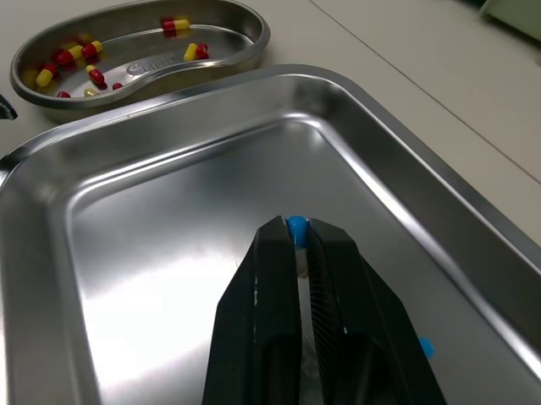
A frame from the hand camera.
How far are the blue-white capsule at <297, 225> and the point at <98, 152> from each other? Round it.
14 cm
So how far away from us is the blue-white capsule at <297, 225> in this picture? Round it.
10 cm
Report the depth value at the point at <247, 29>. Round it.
28 cm
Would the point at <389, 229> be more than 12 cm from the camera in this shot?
Yes
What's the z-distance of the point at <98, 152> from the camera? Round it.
19 cm
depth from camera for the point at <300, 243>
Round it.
10 cm
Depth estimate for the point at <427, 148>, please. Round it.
18 cm
